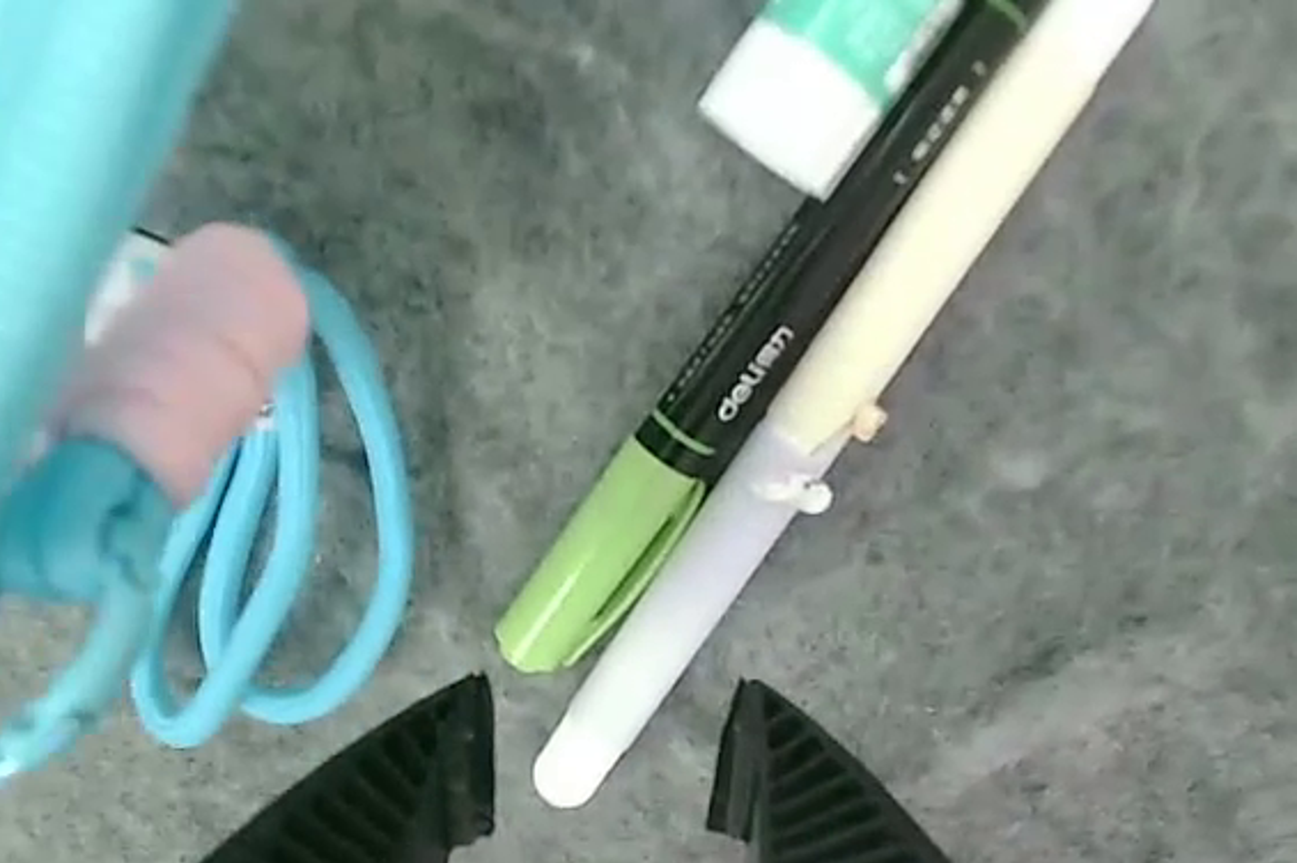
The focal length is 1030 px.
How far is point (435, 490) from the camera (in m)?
0.160
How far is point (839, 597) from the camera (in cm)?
16.6
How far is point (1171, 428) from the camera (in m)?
0.156
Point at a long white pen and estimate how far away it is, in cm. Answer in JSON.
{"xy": [1045, 86], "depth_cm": 13.5}
